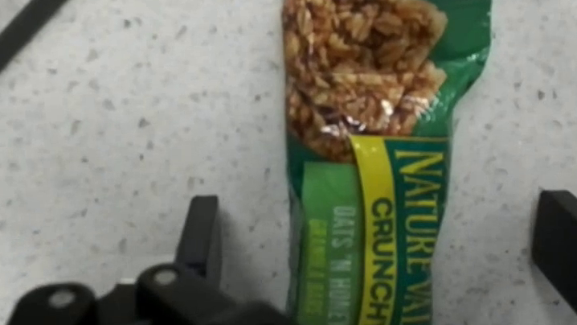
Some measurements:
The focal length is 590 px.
From where the camera sits, does the surface at <283, 143> lie nearer than the green packet at <370, 132>? Write 1 for yes and 0 for no.
Answer: 0
What's the distance to the surface at <431, 122> from the camera position? [cm] A rough figure will do.
Answer: 14
camera to the surface at <6, 100> distance pls
[cm] A rough figure will do.
Answer: 16
Are the camera and the surface at <286, 117> separated by more than 11cm? Write 1 for yes and 0 for no.
Answer: 1
Checking: how far is the surface at <412, 61> from my camera right now? [cm] A rough figure will do.
Answer: 14
For this image, is the surface at <182, 34> less than 30cm away from the camera? Write 1 for yes and 0 for no.
Answer: 1
How far is the surface at <223, 185> away from the green packet at <370, 132>? [cm] A rough figure will do.
Answer: 5
